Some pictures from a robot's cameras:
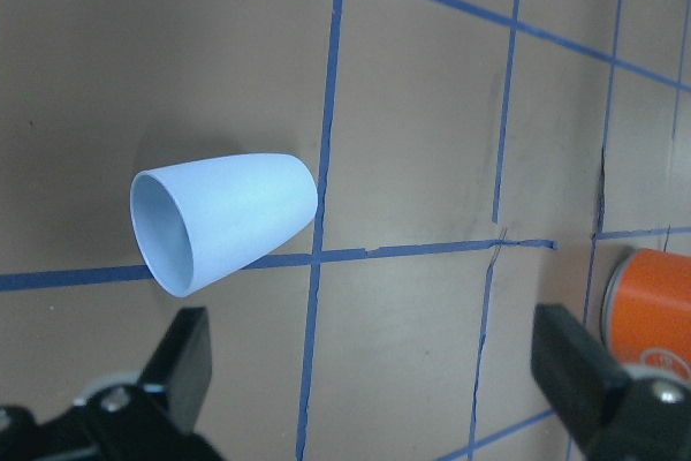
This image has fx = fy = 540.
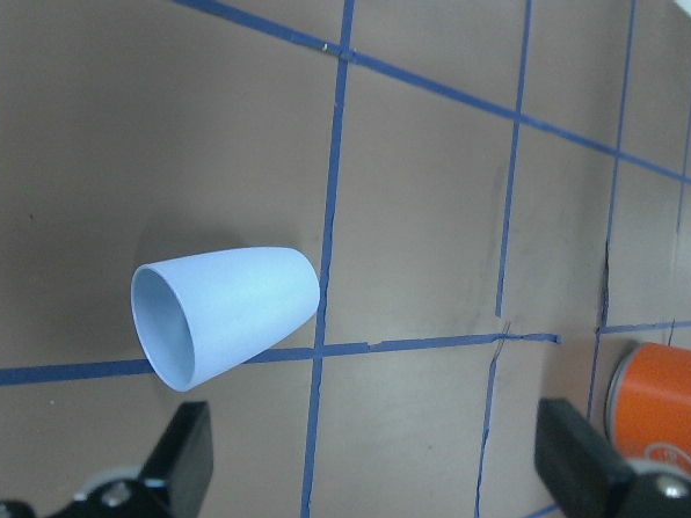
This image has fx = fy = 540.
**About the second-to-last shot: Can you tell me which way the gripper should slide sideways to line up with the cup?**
left

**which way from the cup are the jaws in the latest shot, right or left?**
right

